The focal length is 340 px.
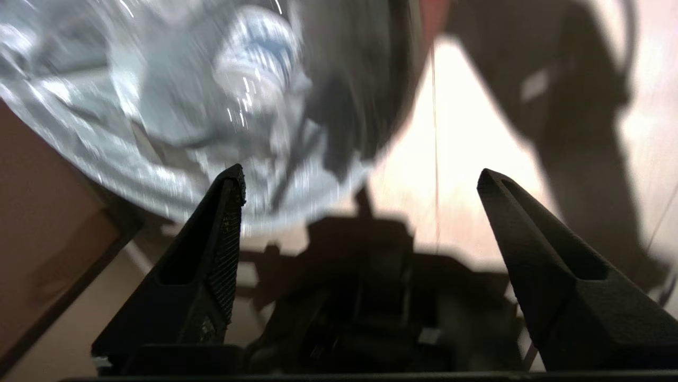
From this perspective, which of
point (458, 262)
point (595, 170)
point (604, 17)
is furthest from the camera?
point (458, 262)

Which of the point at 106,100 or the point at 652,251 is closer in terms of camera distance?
the point at 106,100

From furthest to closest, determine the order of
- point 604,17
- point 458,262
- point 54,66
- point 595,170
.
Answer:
1. point 458,262
2. point 595,170
3. point 604,17
4. point 54,66

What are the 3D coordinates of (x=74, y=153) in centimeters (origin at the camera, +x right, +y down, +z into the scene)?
(-18.6, -2.8, 23.7)

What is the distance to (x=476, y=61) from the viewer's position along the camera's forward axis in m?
0.401

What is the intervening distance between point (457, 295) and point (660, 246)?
318mm

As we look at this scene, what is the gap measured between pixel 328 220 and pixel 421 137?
230 mm

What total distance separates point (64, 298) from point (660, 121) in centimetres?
91.8

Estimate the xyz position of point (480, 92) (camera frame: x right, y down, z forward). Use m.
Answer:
(0.175, -0.125, 0.421)

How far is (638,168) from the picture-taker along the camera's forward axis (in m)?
0.434

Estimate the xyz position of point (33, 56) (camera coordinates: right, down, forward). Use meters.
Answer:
(-0.204, -0.091, 0.226)

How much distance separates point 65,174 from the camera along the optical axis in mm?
595

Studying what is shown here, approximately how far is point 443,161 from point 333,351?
0.303 meters

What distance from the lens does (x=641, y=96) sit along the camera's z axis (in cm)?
38.4

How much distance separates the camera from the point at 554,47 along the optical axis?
0.374m

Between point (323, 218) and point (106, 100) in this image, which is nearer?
point (106, 100)

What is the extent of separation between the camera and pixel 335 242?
64.3cm

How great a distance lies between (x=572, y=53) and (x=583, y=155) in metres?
0.138

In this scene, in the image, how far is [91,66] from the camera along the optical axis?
0.227 m

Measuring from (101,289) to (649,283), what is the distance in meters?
1.015

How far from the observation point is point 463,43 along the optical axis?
392 mm

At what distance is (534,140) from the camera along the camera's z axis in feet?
1.452
